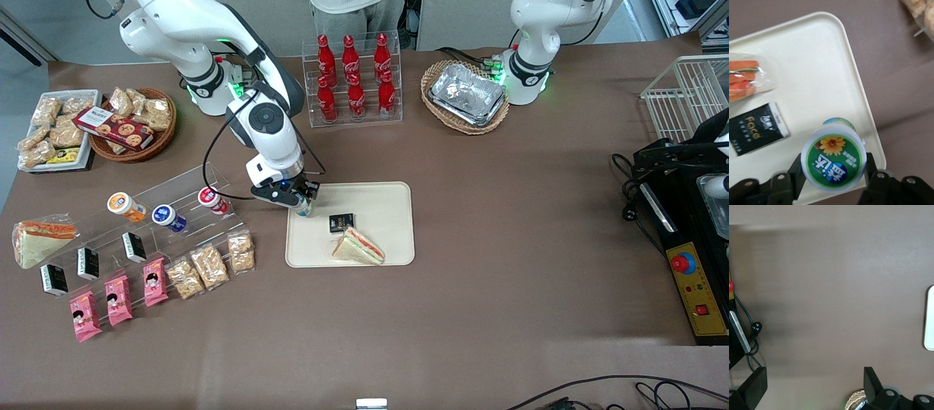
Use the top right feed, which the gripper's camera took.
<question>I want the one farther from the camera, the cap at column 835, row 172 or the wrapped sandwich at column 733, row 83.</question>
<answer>Seen from the camera, of the cap at column 835, row 172 and the wrapped sandwich at column 733, row 83 the further one is the wrapped sandwich.</answer>
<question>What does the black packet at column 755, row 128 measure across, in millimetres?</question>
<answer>The span of the black packet at column 755, row 128 from edge to edge is 52 millimetres.</answer>
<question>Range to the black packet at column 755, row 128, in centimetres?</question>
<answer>In camera coordinates, the black packet at column 755, row 128 has a depth of 22.6 centimetres.</answer>
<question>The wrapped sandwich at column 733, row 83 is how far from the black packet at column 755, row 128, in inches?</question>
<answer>In the real scene, the black packet at column 755, row 128 and the wrapped sandwich at column 733, row 83 are separated by 2.6 inches, point to point.</answer>
